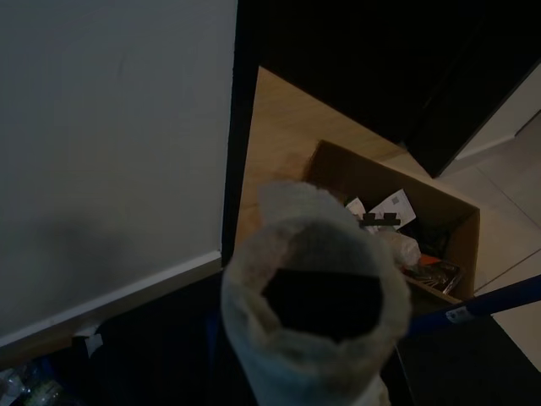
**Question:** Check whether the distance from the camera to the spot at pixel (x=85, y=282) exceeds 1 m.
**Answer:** nope

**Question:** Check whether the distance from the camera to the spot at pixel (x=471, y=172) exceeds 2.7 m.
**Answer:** nope

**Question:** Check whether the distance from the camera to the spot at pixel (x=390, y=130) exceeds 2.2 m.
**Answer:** nope

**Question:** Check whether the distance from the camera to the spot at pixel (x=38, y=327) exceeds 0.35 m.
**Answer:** yep

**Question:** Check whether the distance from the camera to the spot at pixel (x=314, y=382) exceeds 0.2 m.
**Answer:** nope

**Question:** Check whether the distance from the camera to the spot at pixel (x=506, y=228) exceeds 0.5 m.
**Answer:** yep

